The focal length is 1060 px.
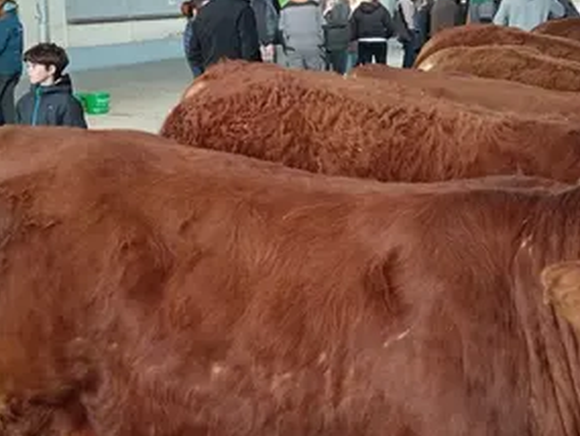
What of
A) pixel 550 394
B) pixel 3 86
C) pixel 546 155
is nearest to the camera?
pixel 550 394

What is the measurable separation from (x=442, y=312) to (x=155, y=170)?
85 cm

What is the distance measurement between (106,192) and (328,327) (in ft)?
2.23

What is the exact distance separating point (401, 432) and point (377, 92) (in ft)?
7.70

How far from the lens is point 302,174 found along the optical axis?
2.73m

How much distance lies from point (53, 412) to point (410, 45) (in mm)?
12468

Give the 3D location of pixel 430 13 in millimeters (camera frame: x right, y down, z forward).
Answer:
(1951, -2842, 14490)

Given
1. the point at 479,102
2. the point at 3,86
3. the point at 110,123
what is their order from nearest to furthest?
the point at 479,102 → the point at 3,86 → the point at 110,123

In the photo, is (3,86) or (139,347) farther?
(3,86)

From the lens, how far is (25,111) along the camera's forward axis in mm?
6208

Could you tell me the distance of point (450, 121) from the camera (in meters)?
4.06

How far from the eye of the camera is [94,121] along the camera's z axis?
13.3m

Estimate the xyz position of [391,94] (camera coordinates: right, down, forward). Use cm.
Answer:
(42, -51, 436)

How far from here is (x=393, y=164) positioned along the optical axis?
4.06 m

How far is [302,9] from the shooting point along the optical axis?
1183cm

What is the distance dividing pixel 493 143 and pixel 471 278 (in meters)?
1.71

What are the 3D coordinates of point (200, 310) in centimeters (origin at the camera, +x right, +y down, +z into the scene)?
(-20, 21, 244)

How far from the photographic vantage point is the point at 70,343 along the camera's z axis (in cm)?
256

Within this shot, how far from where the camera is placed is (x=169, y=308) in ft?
8.07

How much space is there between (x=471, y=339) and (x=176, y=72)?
65.5ft

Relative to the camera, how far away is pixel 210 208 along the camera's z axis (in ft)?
8.33

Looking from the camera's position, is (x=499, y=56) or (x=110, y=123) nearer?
(x=499, y=56)

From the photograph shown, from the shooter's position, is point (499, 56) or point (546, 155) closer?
point (546, 155)
